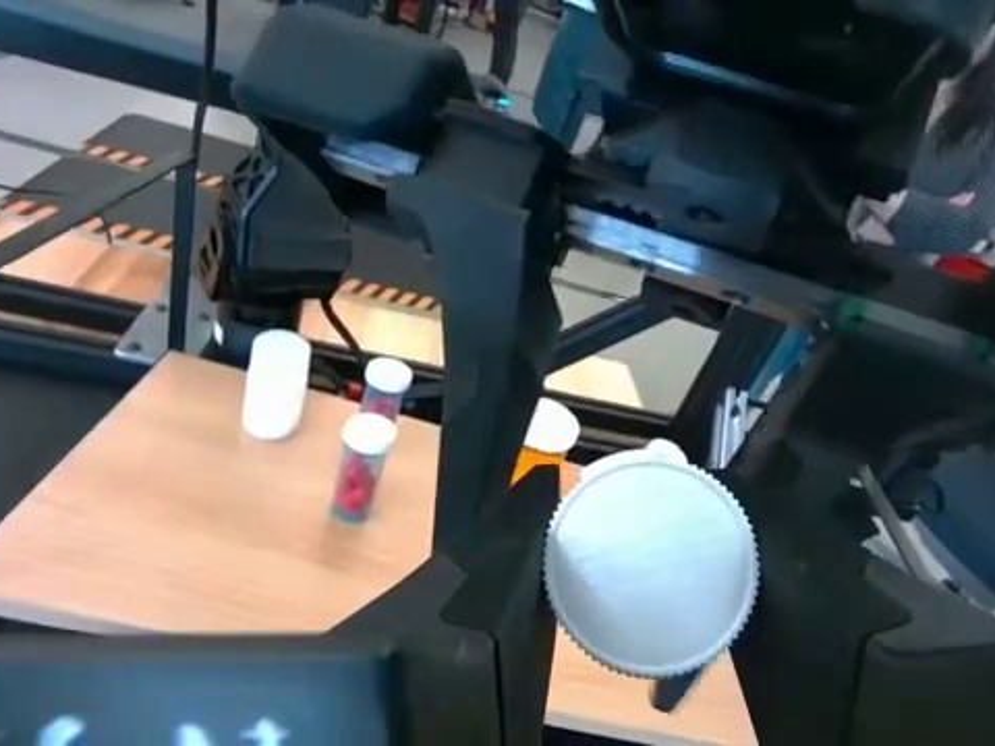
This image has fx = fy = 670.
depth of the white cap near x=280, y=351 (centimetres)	39.8
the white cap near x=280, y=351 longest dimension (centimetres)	6.7
